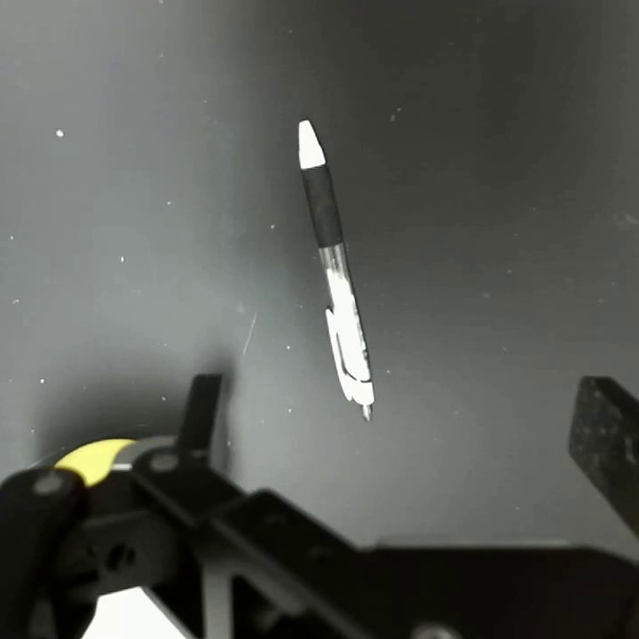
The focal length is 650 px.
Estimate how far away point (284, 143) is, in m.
0.283
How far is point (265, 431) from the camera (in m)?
0.318
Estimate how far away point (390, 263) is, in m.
0.296
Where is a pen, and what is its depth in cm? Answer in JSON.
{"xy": [343, 318], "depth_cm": 30.3}
